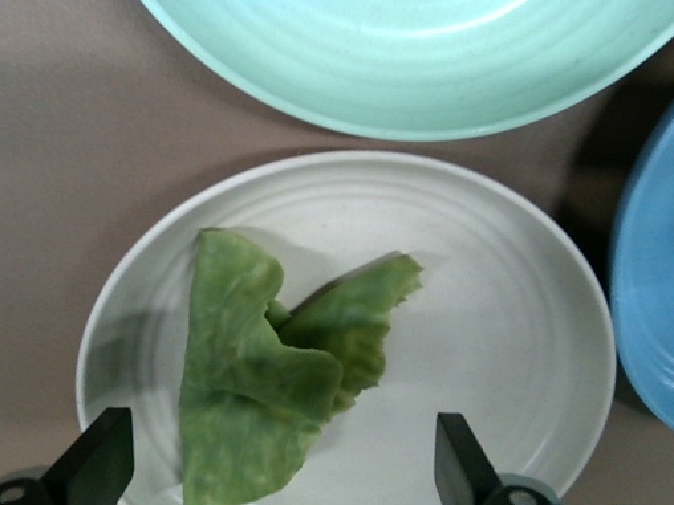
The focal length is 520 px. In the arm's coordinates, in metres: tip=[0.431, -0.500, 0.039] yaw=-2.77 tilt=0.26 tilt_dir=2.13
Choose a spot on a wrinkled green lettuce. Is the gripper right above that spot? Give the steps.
Wrinkled green lettuce: at (269, 370)
Where the gripper would land: (285, 411)
Offset right in the image ≈ -0.005 m
Offset up in the image ≈ 0.021 m
Image right, in the arm's axes = (cos(yaw), sin(yaw)) = (cos(-2.77), sin(-2.77)) = (-0.932, -0.363)
Image up, in the arm's axes = (-sin(yaw), cos(yaw)) = (0.363, -0.932)
Move = offset right * image right + offset up * image up = -0.005 * (-0.932, -0.363) + 0.021 * (0.363, -0.932) = (0.012, -0.018) m
Target = tip + move = (0.431, -0.500) + (0.012, -0.018) = (0.443, -0.518) m
Length of the move = sqrt(0.012^2 + (-0.018)^2) = 0.022 m
Lined up (within 0.02 m)? 0.022 >= 0.02, so no
